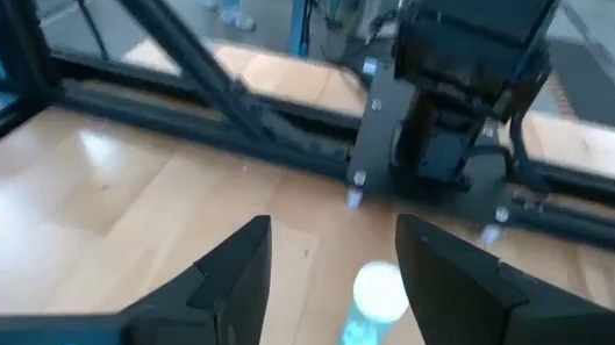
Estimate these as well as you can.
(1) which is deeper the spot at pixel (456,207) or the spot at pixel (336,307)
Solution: the spot at pixel (456,207)
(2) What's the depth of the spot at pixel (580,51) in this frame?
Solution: 105.7 inches
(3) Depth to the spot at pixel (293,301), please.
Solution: 9.1 inches
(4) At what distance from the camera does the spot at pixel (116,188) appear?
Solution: 11.1 inches
